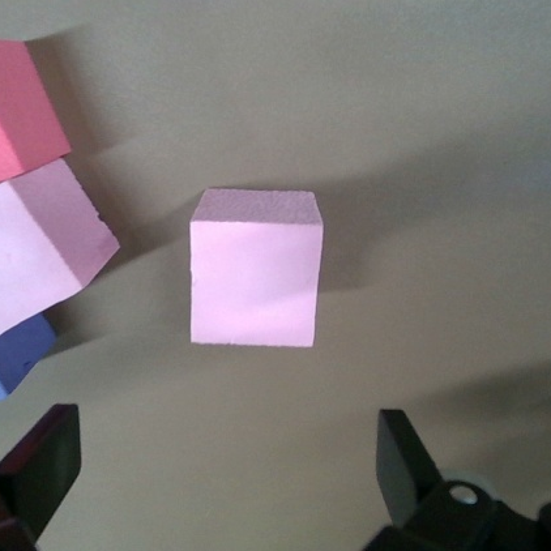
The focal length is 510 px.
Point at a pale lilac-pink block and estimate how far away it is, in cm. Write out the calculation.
Pixel: (255, 240)
Opposite edges: (191, 266), (319, 269)
Apparent span = sqrt((319 - 191)**2 + (269 - 266)**2) = 128 px
Real span ~ 5.9 cm
Depth = focal length * real span / apparent span = 510 * 5.9 / 128 = 23.5 cm
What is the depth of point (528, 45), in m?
0.251
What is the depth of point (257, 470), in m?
0.344
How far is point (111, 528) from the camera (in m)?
0.364
